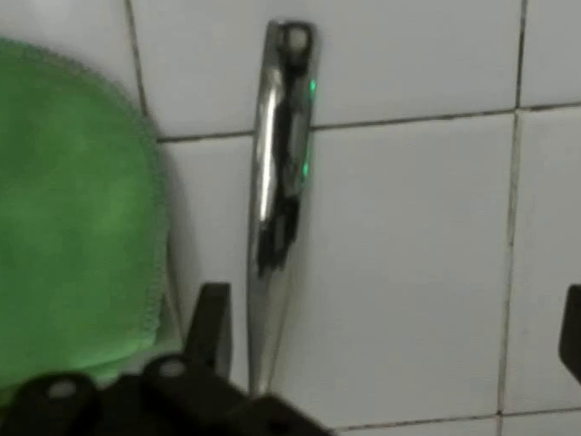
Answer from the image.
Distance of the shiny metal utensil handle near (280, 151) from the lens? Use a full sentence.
Measured from the camera, the shiny metal utensil handle near (280, 151) is 186 mm away.
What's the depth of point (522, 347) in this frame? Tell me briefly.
Judging by eye, point (522, 347) is 217 mm from the camera.
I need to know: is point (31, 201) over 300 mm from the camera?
no
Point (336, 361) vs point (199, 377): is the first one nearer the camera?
no
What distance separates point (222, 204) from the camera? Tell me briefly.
The camera is separated from point (222, 204) by 194 mm.
